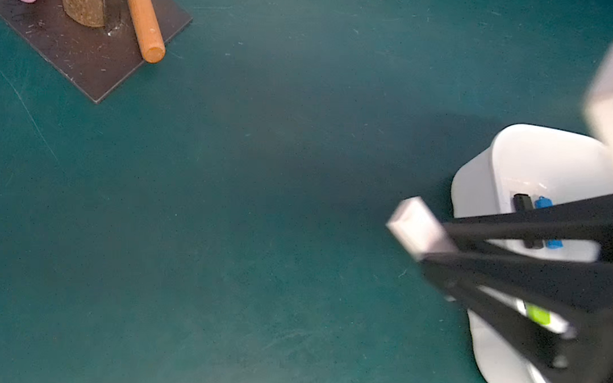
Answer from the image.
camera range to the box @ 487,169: 40.2 cm
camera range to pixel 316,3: 45.3 cm
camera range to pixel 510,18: 57.0 cm
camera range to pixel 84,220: 27.8 cm
